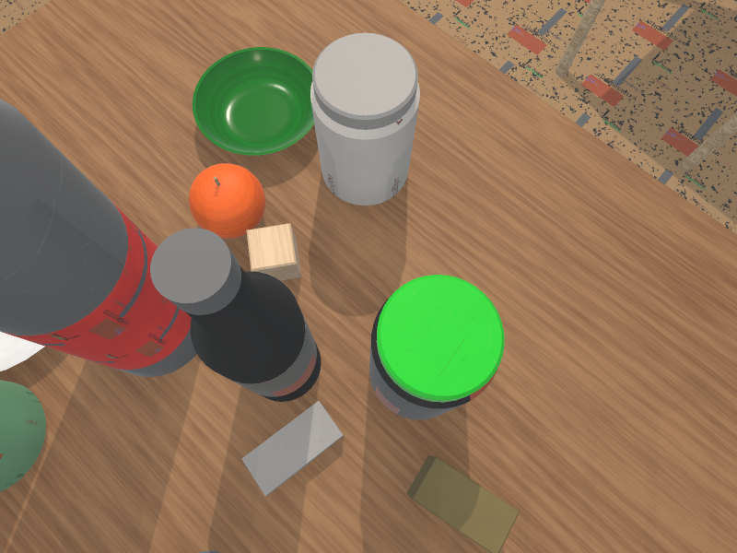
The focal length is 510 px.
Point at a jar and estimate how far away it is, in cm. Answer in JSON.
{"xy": [365, 116], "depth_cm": 33.6}
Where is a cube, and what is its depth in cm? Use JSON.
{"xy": [274, 252], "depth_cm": 40.2}
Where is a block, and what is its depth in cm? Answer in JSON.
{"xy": [292, 448], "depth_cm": 37.3}
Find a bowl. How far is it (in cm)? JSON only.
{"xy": [254, 101], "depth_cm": 48.5}
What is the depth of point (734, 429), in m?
0.396
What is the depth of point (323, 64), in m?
0.349
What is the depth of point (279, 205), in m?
0.455
